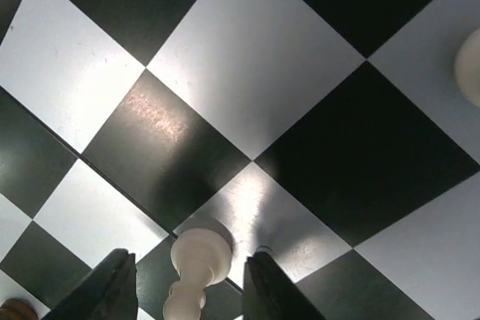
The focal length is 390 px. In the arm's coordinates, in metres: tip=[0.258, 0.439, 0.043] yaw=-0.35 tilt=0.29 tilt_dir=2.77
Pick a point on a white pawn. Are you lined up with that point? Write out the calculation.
White pawn: pixel (201, 253)
Going straight down, the gripper lands at: (193, 271)
Error right in the picture ≈ 0.001 m
Error up in the picture ≈ 0.004 m
Picture right, in the arm's axes = (cos(yaw), sin(yaw)) = (cos(-0.35), sin(-0.35)) = (0.939, -0.343)
Picture up, in the arm's axes = (-sin(yaw), cos(yaw)) = (0.343, 0.939)
Move = error right · picture right + error up · picture up = 0.001 · (0.939, -0.343) + 0.004 · (0.343, 0.939) = (0.002, 0.003) m
New position = tip + move = (0.258, 0.439) + (0.002, 0.003) = (0.260, 0.442) m
Distance to move = √(0.002² + 0.003²) = 0.004 m
Lined up (within 0.02 m)? 0.004 < 0.02, so yes
